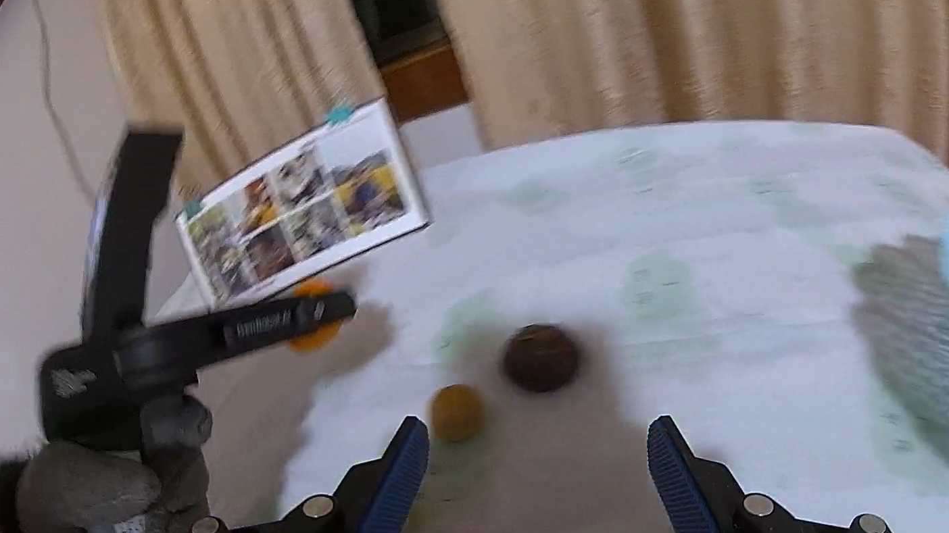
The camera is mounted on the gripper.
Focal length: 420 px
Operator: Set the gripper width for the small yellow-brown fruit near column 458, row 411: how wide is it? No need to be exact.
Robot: around 3 cm
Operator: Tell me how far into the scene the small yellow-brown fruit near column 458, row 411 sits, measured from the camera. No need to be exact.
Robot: around 19 cm
